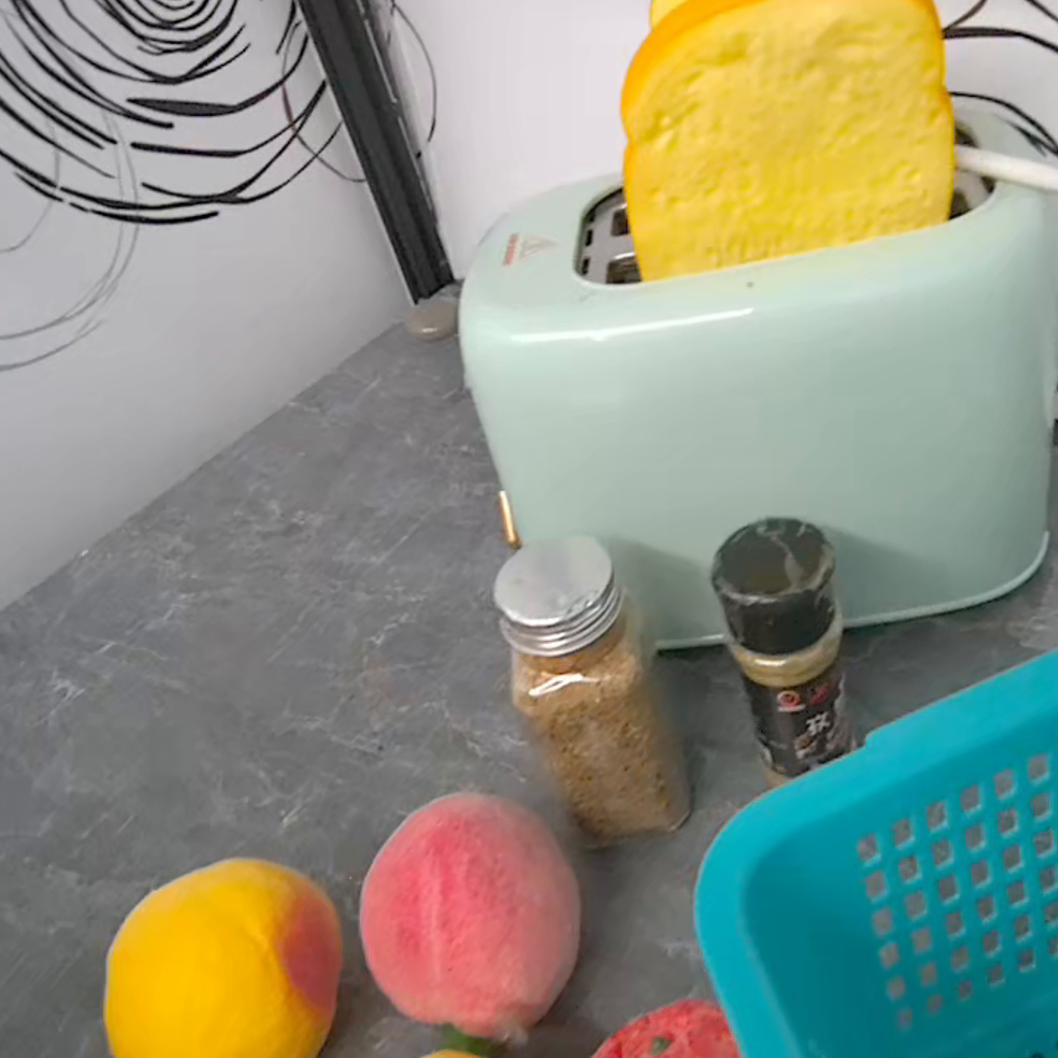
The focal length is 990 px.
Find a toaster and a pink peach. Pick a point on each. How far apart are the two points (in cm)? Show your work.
Toaster: at (836, 384), depth: about 34.6 cm
Pink peach: at (475, 886), depth: about 30.6 cm
Offset in the image plane: about 19.6 cm
Depth offset = 34.6 - 30.6 = 4.0 cm
Straight-line distance = sqrt(offset in the image plane^2 + depth offset^2) = sqrt(19.6^2 + 4.0^2) = 20.0 cm
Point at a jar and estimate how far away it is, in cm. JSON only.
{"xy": [582, 666], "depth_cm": 33.3}
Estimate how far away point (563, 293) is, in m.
0.356
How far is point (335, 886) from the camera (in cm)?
40.9
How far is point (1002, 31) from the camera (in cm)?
46.2
